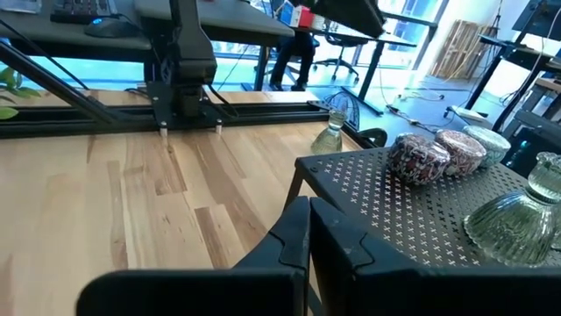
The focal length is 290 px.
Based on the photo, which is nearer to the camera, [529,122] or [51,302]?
[51,302]

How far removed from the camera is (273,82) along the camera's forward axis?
3.11 m

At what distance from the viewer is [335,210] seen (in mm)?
92

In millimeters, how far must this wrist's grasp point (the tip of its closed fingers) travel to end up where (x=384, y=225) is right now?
169

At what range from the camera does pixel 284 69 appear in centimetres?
306.6

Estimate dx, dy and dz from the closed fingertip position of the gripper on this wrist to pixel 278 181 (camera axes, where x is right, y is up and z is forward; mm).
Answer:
(-25, -20, 388)

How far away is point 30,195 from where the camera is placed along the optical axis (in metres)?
0.36

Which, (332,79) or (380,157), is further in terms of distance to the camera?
(332,79)

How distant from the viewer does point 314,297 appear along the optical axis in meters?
0.33

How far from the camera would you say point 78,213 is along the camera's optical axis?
13.97 inches

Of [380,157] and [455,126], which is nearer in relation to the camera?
[380,157]

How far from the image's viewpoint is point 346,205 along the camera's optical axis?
0.875 ft

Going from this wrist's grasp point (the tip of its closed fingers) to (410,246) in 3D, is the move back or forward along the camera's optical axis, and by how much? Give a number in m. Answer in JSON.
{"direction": "forward", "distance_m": 0.130}

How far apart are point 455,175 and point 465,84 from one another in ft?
19.66

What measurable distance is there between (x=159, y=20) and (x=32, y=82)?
1.422ft

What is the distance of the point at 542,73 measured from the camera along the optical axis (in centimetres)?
278.2

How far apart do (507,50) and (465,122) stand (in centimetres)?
87.6

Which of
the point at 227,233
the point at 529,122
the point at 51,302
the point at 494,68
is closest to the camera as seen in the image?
the point at 51,302

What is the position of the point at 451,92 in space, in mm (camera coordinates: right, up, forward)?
(2719, 1097, 4650)

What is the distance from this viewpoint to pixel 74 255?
31.0cm

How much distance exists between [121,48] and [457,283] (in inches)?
34.87

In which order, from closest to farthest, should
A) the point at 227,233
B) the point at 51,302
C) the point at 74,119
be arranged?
1. the point at 51,302
2. the point at 227,233
3. the point at 74,119

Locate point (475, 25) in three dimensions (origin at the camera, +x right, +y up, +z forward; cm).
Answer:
(331.6, 235.9, 494.4)

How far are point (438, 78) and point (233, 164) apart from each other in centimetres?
579.5

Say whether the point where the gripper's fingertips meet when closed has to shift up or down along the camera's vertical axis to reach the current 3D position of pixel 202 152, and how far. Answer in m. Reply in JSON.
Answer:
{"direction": "up", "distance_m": 0.031}

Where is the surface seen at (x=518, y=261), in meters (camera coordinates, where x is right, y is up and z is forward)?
(0.202, -0.089, 0.245)

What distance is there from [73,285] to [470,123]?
3.91 m
